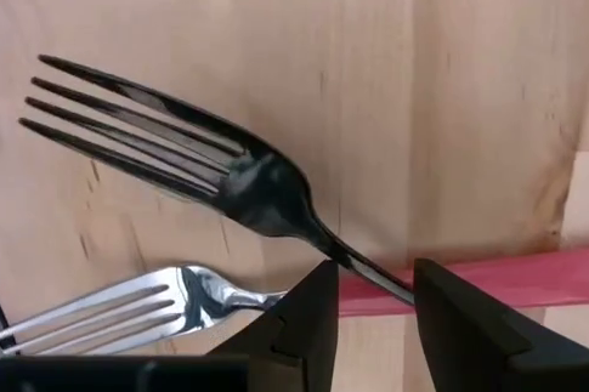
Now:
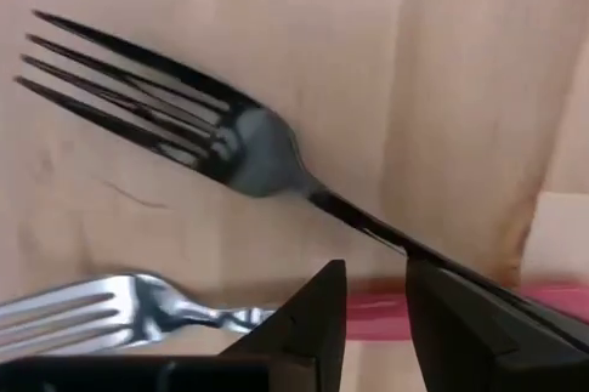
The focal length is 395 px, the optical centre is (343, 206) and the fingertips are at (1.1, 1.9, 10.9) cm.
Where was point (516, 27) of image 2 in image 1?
out of view
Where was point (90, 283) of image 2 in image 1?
[145, 276]
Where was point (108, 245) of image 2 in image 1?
[156, 240]
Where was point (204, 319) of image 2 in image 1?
[252, 304]
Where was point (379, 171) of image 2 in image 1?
[408, 152]
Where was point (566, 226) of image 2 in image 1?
out of view
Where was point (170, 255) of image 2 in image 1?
[213, 244]
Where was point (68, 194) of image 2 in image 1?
[115, 202]
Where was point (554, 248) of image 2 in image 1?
out of view
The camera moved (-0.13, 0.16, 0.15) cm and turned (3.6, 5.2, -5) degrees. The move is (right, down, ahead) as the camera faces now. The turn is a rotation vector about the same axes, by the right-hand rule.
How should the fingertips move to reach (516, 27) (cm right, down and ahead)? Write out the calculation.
In image 1: out of view, so can't triangulate
Depth by eye ~ 9.5 cm
Right of the camera = (x - centre x) * depth / focal length = (516 - 343) * 9.5 / 395 = 4.2 cm
Down from the camera = (y - centre y) * depth / focal length = (27 - 206) * 9.5 / 395 = -4.3 cm
Offset = (right, down, depth) - fingertips = (4.2, -4.3, 9.5) - (1.1, 1.9, 10.9) = (3.1, -6.2, -1.4) cm
If I closed now, would that point be between the fingertips? no
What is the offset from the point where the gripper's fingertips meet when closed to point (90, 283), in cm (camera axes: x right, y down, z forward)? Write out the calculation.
In image 1: (145, 276)
Lens distortion: small
Corrected for the turn = (145, 276) rotated by (-3.6, -5.2, 5) degrees = (88, 286)
Parallax in y = 286 - 283 = 3 px, too small to triangulate
Depth by eye ~ 11.9 cm
Right of the camera = (x - centre x) * depth / focal length = (90 - 343) * 11.9 / 395 = -7.6 cm
Down from the camera = (y - centre y) * depth / focal length = (283 - 206) * 11.9 / 395 = 2.3 cm
Offset = (right, down, depth) - fingertips = (-7.6, 2.3, 11.9) - (1.1, 1.9, 10.9) = (-8.7, 0.4, 1.0) cm
If I closed now, would that point be between the fingertips? no
